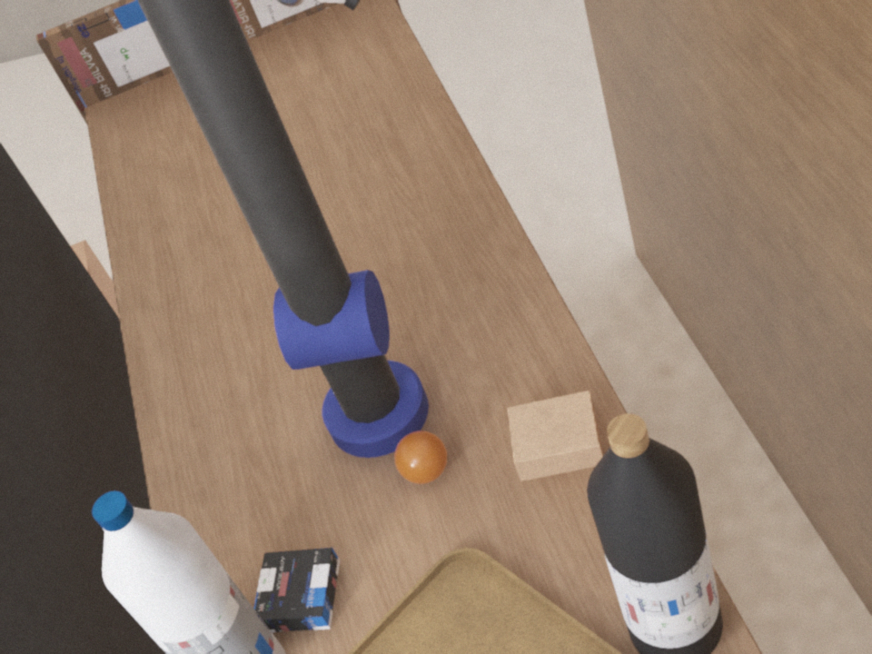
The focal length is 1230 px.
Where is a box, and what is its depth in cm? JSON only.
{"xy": [554, 436], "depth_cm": 129.6}
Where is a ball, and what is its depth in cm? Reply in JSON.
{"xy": [421, 457], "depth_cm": 130.4}
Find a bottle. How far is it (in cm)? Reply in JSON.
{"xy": [655, 542], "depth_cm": 97.4}
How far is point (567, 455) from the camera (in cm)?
128.3
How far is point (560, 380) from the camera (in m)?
1.39
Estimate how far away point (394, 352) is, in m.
1.48
